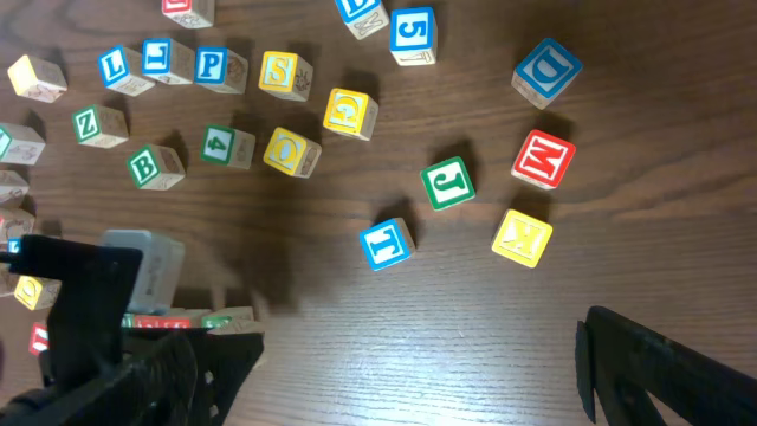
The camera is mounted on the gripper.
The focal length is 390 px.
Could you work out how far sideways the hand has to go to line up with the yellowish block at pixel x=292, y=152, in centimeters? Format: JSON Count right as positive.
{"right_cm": -6.5}
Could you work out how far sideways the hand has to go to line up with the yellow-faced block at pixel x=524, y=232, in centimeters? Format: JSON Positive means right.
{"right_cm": 9.7}
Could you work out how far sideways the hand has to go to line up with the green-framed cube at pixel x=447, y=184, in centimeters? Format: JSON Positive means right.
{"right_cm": 4.9}
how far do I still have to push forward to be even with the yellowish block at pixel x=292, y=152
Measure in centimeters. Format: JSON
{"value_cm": 21.5}
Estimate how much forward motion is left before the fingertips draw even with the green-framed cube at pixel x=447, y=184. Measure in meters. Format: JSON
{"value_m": 0.176}
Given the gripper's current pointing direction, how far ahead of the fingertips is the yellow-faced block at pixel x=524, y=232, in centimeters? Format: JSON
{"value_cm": 15.1}
